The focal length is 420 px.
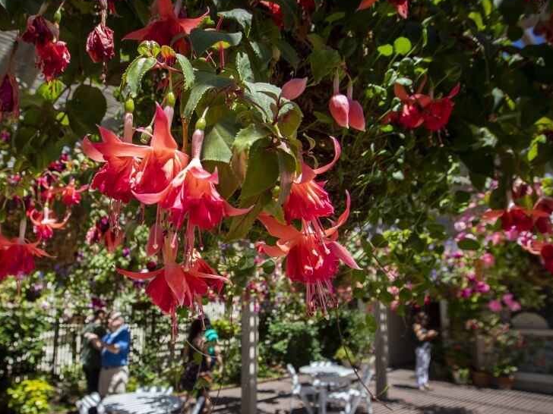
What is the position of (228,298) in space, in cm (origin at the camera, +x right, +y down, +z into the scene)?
(-12, 22, 100)

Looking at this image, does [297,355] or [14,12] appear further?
[297,355]

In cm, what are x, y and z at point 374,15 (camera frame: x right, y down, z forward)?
(18, -37, 90)

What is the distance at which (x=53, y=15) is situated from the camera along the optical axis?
0.66 metres

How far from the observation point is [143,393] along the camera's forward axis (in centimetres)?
400

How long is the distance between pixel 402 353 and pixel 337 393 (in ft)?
22.2

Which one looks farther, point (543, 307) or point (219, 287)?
point (543, 307)

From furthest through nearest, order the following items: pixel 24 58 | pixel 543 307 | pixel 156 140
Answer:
pixel 543 307 → pixel 24 58 → pixel 156 140

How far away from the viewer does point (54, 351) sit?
18.2 feet

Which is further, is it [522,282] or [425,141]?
[522,282]

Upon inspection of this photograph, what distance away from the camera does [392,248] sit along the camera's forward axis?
1.36m

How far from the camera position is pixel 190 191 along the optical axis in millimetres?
355

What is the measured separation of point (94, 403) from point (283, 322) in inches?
217

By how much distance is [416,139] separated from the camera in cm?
114

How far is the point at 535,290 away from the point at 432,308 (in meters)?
3.66

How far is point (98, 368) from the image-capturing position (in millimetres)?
4511

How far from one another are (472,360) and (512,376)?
0.76 m

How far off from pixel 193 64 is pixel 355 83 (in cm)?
59

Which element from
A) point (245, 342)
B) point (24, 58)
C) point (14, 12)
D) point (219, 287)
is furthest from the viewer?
point (245, 342)

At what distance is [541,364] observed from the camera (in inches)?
324

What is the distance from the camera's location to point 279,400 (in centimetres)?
638

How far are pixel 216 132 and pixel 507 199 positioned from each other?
1.12 meters

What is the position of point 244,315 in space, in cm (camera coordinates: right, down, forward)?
(-35, 112, 424)
